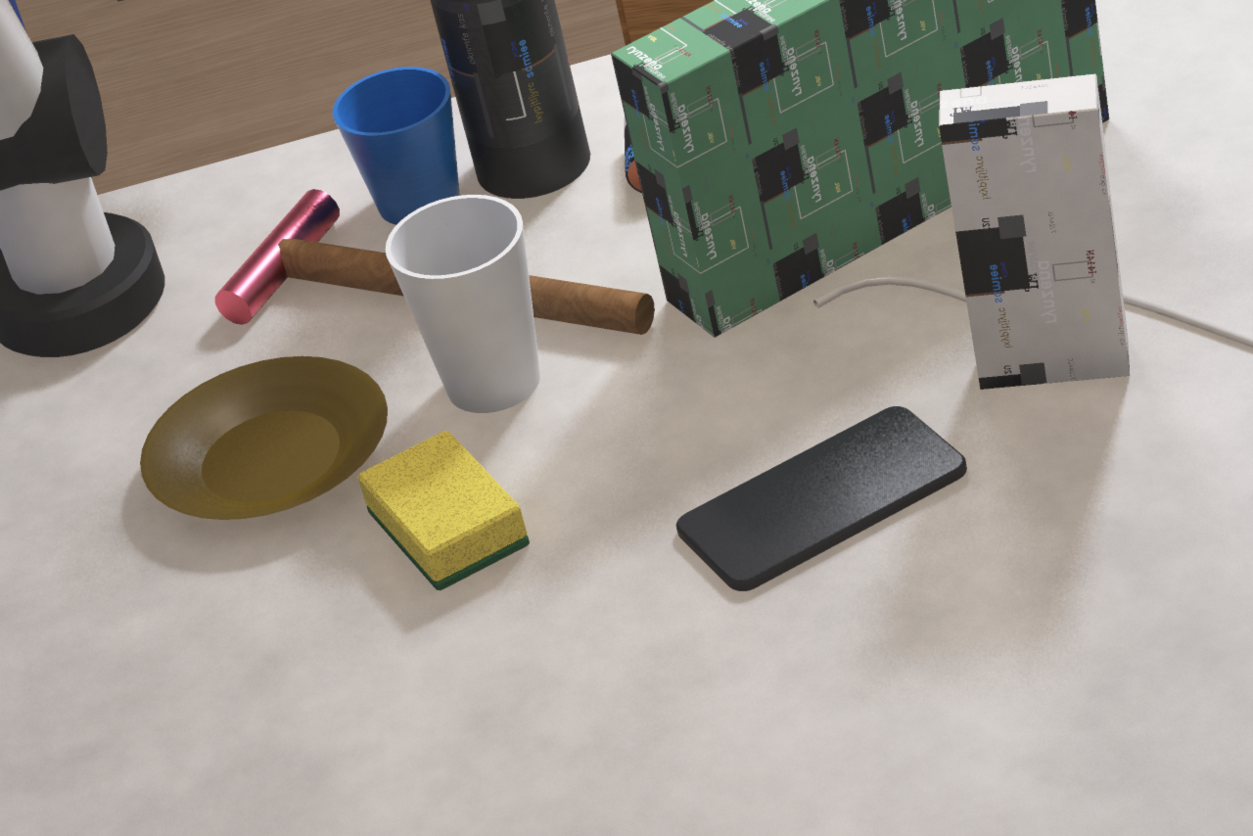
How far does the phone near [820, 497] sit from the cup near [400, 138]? 41 cm
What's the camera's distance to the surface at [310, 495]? 190 cm
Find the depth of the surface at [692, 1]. 309 cm
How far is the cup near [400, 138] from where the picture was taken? 207 cm
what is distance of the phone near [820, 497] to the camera 183 cm
